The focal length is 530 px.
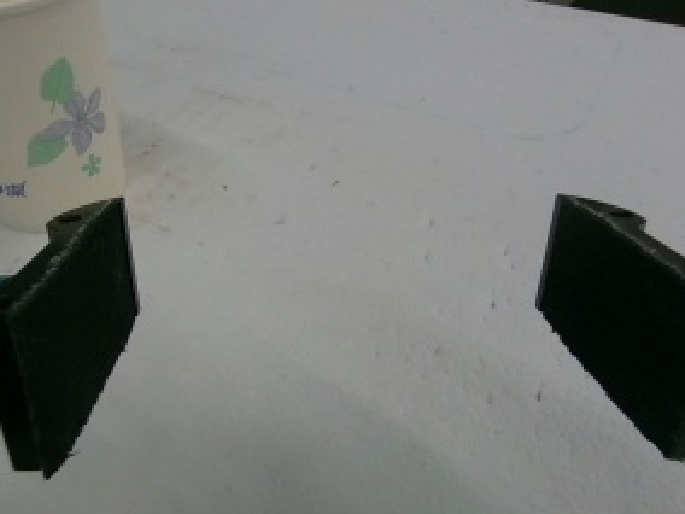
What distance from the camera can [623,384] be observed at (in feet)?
0.30

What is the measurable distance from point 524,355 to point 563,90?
0.19 m

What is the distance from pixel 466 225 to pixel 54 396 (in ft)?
0.52

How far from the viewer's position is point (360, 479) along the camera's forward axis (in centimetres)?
12.6

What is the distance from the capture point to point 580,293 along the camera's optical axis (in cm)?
10.2

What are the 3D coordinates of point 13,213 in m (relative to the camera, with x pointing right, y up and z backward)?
(-0.117, 0.015, -0.176)

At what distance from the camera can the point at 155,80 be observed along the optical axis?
0.28 metres

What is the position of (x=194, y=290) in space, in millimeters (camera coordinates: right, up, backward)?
(-48, -11, -167)

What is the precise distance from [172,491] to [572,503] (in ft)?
0.31

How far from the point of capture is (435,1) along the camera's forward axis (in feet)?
1.27

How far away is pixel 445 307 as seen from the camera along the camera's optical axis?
168 millimetres

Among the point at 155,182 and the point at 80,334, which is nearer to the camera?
the point at 80,334

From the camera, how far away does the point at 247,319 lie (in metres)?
0.16

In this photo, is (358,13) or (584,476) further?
(358,13)

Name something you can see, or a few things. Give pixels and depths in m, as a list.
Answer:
- single upright paper cup (8, 100): 0.146 m

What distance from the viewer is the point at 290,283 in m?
0.17

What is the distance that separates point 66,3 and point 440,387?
15.0 centimetres
